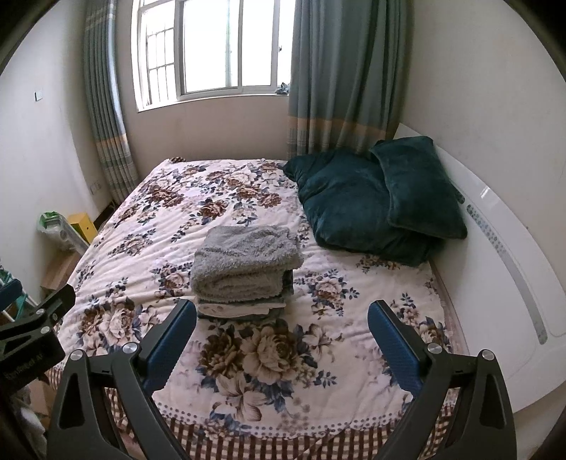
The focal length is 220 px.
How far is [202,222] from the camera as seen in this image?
3.279 ft

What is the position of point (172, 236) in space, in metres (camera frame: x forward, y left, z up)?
(0.918, 0.508, 0.016)

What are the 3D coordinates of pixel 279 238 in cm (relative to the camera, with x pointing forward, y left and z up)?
(59.9, 0.5, 0.4)

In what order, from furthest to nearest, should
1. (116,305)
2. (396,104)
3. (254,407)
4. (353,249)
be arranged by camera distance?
1. (396,104)
2. (353,249)
3. (116,305)
4. (254,407)

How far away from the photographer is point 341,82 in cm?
121.6

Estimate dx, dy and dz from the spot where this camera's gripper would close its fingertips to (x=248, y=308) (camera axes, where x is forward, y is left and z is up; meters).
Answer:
(0.487, 0.100, -0.167)

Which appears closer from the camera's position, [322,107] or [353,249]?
[353,249]

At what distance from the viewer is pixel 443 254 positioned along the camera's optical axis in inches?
32.92

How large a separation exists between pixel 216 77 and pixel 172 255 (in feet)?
5.063

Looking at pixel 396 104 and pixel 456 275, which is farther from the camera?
pixel 396 104

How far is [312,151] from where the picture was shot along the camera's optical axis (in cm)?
157.2

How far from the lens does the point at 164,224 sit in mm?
975

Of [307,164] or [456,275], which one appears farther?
[307,164]

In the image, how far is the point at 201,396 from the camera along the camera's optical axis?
0.457 metres

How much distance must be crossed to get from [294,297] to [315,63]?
146.6 cm

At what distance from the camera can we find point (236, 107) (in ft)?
4.694

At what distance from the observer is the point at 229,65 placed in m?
1.302

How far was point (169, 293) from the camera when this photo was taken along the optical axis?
2.286 feet

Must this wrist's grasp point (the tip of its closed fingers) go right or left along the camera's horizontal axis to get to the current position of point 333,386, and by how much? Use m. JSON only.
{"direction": "right", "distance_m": 0.148}

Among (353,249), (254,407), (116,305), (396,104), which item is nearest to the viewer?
(254,407)

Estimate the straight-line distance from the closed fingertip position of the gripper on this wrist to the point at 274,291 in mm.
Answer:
421

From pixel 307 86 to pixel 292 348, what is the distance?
1553 mm

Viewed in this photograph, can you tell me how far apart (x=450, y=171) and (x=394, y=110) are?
0.801 metres

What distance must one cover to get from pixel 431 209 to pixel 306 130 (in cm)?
110.6

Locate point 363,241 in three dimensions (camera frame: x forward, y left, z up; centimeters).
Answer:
(82.8, -33.3, -0.5)

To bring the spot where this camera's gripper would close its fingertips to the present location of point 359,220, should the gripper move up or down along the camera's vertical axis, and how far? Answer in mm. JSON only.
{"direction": "up", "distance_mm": 115}

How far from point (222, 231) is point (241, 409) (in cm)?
53.9
